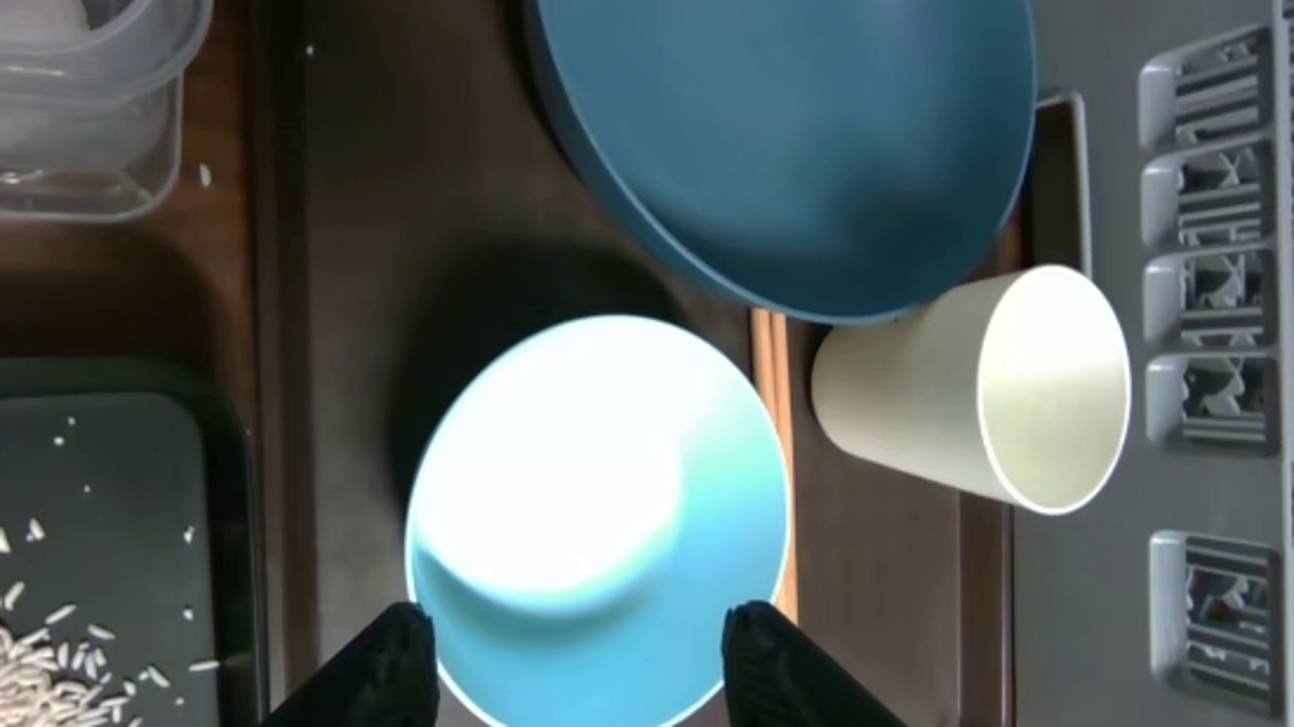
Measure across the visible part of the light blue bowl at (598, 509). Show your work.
Actual span ≈ 12.0 cm
Edge pixels: (481, 717), (709, 346)
Span in pixels = √((709 - 481)² + (717 - 346)²) = 435 px
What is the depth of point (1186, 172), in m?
0.29
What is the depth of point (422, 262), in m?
0.23
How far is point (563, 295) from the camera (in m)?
0.26
